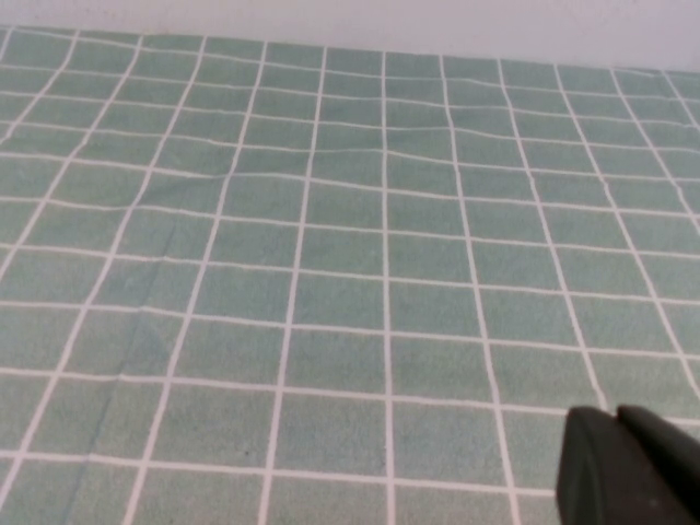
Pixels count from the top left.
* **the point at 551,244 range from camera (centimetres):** 40.3
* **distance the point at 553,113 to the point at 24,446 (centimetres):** 43.0
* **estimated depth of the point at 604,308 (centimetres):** 36.7
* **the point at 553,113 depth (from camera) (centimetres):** 51.9
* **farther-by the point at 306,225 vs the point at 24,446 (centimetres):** 11.4
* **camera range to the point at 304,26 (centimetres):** 55.6
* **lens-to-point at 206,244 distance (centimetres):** 37.5
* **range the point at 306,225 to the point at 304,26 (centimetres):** 24.0
